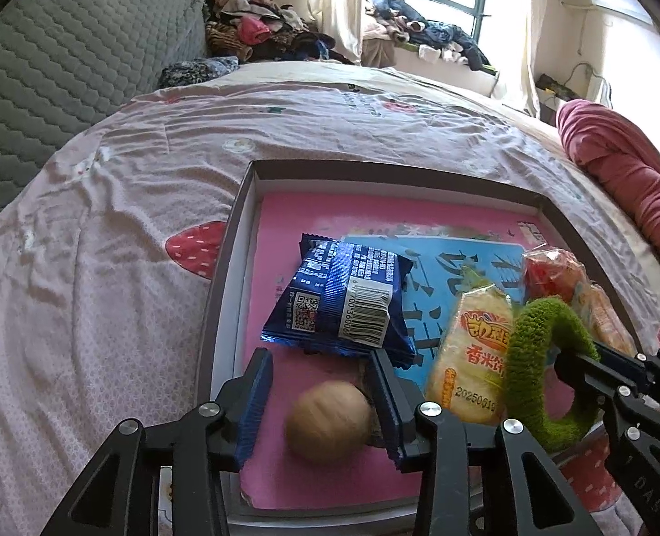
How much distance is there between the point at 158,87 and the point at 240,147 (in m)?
0.796

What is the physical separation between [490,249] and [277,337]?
181 millimetres

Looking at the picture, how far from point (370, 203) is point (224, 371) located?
16.7 cm

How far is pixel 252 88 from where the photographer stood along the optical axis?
483 millimetres

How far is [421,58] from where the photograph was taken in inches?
74.55

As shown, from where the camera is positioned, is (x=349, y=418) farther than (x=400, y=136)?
No

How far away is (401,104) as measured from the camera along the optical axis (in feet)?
1.621

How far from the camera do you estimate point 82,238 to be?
17.2 centimetres

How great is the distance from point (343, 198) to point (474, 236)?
0.114m

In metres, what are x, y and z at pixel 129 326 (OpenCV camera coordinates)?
(-0.117, 0.032, 0.131)

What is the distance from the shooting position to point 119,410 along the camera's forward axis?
9.8cm

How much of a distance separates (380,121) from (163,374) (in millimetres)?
389

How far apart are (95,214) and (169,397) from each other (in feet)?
0.647

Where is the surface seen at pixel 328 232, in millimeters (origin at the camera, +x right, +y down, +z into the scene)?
(-1, -25, 196)

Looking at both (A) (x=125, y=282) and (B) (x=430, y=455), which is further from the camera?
(A) (x=125, y=282)

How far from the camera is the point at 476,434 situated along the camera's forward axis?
0.216 feet

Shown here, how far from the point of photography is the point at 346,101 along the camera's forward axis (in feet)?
1.438

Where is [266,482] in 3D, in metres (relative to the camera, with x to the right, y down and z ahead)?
(-0.026, 0.088, 0.089)

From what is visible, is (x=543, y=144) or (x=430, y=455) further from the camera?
(x=543, y=144)

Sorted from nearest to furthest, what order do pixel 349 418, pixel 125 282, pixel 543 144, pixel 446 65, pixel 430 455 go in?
1. pixel 430 455
2. pixel 349 418
3. pixel 125 282
4. pixel 543 144
5. pixel 446 65

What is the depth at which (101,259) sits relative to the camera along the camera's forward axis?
0.160 m

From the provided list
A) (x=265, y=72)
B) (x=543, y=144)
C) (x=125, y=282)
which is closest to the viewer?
(x=125, y=282)

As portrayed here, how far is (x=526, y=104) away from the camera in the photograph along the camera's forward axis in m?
1.753
